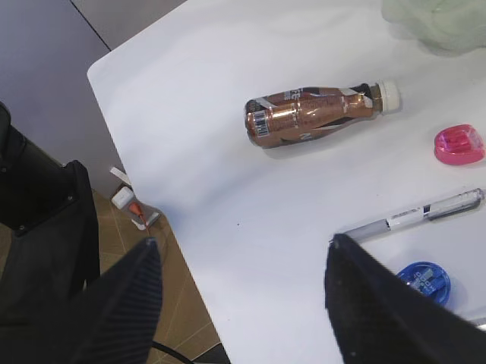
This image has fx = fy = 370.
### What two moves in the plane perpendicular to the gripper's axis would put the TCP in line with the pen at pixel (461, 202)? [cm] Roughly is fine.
right: 20cm, then down: 9cm

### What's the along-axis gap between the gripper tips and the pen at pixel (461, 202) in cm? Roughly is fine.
roughly 18cm

